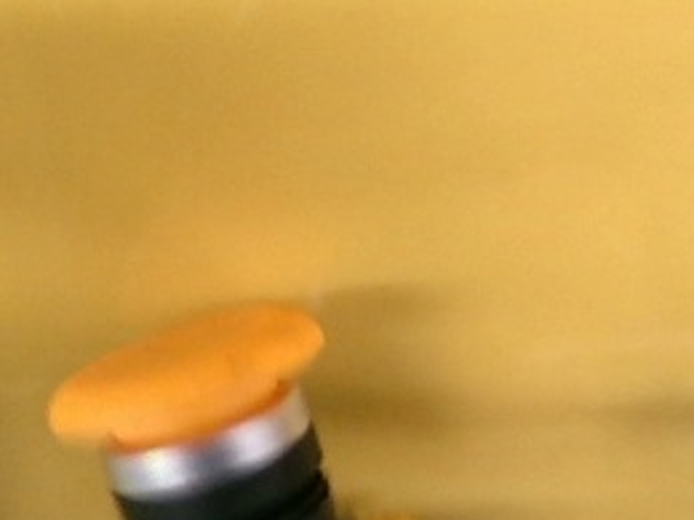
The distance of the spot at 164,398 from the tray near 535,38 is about 2.8 in.
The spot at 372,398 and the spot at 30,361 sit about 2.2 in from each other.
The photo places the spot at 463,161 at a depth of 5.9 in.
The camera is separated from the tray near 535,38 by 5.6 in.
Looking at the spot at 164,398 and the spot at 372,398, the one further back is the spot at 372,398.
